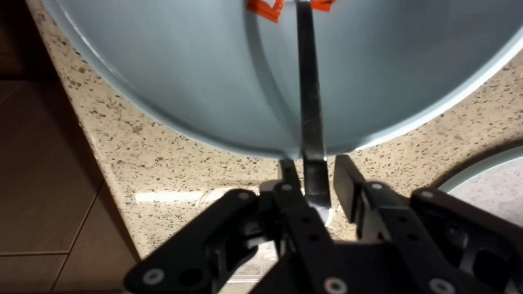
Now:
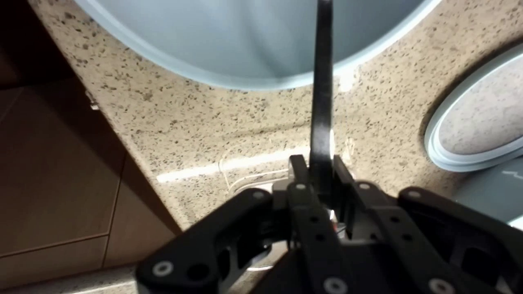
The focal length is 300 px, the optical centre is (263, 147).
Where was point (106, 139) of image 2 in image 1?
hidden
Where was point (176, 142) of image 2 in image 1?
[158, 179]
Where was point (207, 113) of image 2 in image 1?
[196, 156]
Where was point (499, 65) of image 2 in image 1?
[502, 163]
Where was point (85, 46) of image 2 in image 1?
[81, 70]
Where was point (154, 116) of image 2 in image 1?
[139, 149]
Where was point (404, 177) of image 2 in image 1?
hidden
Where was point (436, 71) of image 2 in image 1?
[437, 155]
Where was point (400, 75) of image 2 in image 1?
[400, 153]
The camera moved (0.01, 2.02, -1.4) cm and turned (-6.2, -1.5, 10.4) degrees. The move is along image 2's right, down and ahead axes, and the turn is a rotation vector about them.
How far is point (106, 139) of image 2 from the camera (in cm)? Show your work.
Match in image 1: hidden, so can't triangulate
Estimated depth ~ 77.9 cm
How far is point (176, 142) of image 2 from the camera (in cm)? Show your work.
Match in image 1: (158, 179)
Lens distortion: small
With the camera's turn undone = (158, 179) rotated by (6.2, 1.5, -10.4) degrees = (172, 164)
Disparity in y = 164 - 142 = 22 px
Pixels from centre = 164 - 147 = 17 px
Depth = (focal length * move down - pixels from centre * move ahead) / disparity = (300 * 2.02 - 17 * (-1.4)) / 22 = (606 - (-23.8)) / 22 = 629.8 / 22 = 28.6 cm
